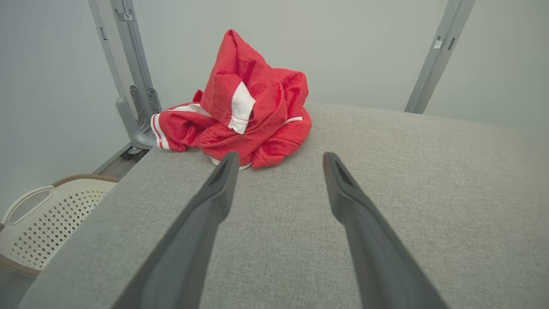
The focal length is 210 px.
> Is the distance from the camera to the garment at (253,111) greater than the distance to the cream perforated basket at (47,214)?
No.
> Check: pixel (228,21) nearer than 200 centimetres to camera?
Yes.
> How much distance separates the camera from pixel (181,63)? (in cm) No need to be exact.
76 centimetres.
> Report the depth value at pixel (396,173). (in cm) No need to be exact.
27 centimetres.
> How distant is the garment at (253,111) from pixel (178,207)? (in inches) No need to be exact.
5 inches.
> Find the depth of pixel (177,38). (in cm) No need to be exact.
72 centimetres.
